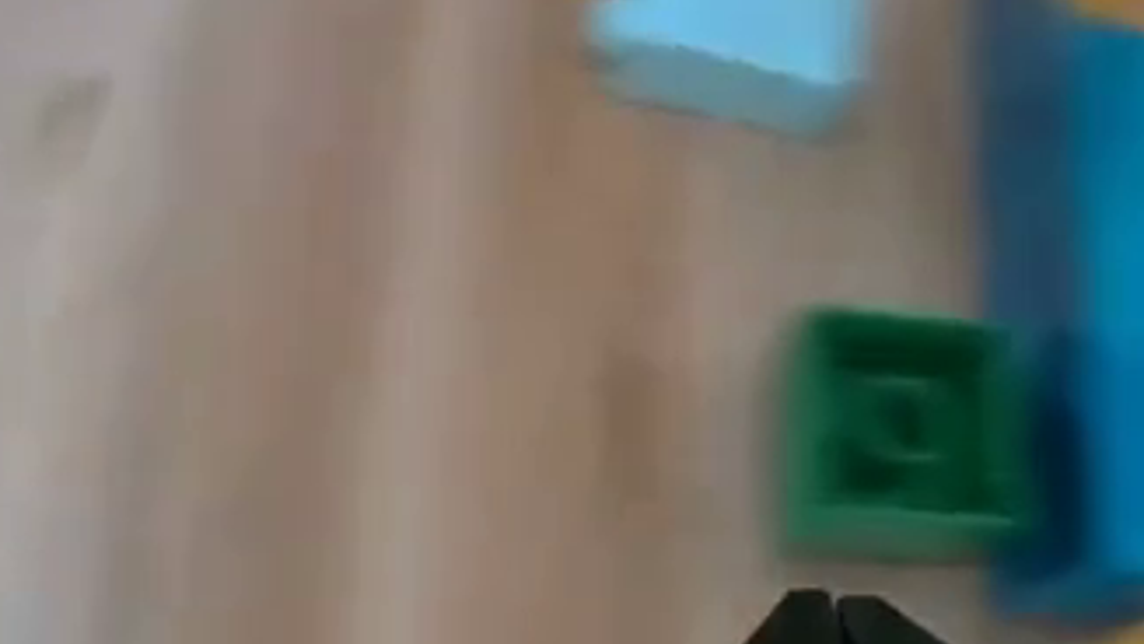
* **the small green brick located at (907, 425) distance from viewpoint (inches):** 6.6
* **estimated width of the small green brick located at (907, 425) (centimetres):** 3.6
